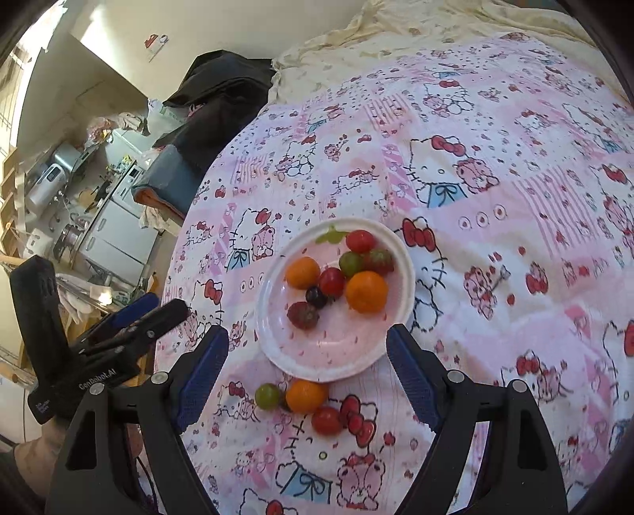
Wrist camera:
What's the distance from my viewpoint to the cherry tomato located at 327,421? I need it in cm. 20.0
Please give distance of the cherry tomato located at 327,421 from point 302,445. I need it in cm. 4.3
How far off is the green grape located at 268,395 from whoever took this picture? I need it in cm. 24.2
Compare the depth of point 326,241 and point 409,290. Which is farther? point 326,241
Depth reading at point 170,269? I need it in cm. 46.4
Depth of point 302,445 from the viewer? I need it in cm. 20.2
